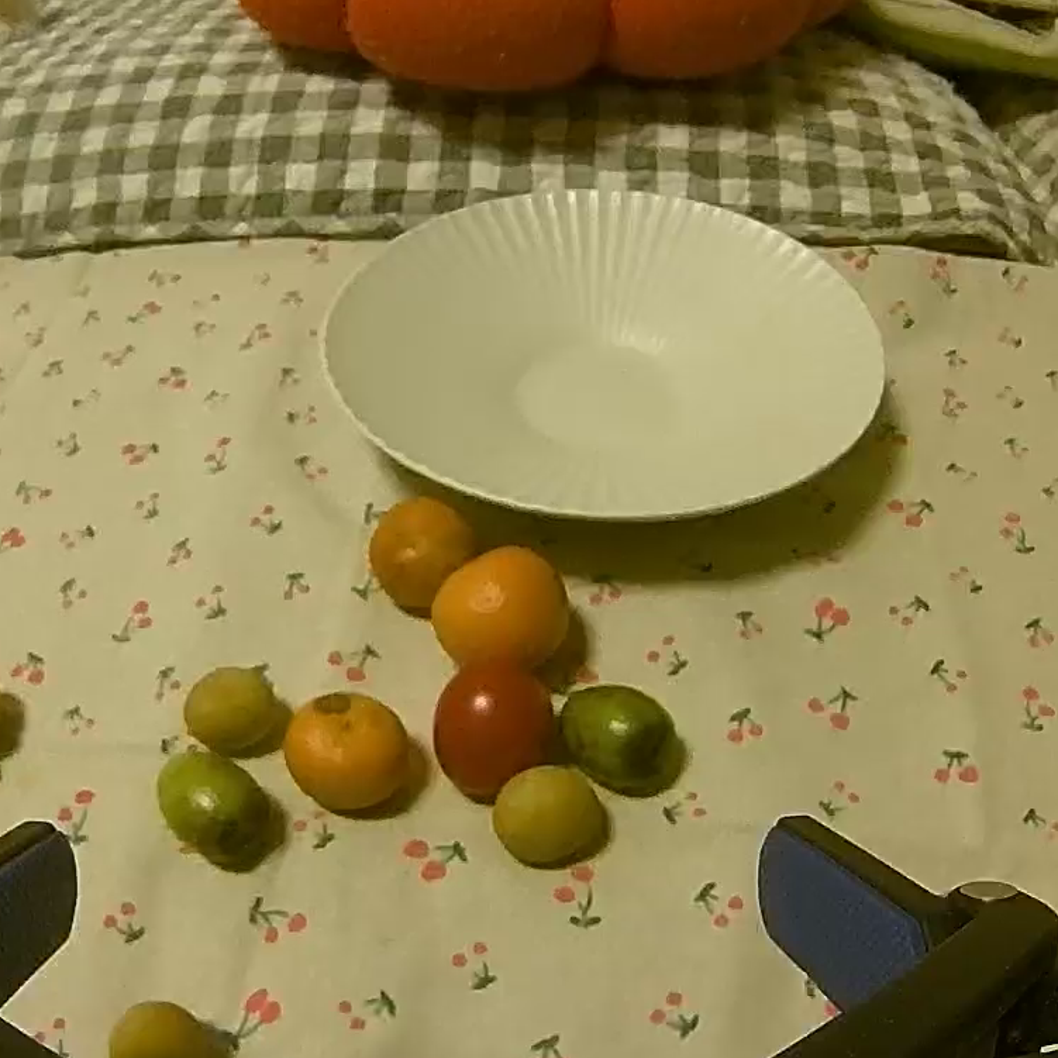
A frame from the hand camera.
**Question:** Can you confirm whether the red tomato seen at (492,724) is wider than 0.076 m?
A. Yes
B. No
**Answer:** B.

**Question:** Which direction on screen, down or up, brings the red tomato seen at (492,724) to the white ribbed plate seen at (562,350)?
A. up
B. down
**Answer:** A.

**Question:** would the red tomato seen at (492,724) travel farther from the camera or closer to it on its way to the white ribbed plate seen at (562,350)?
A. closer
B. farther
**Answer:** B.

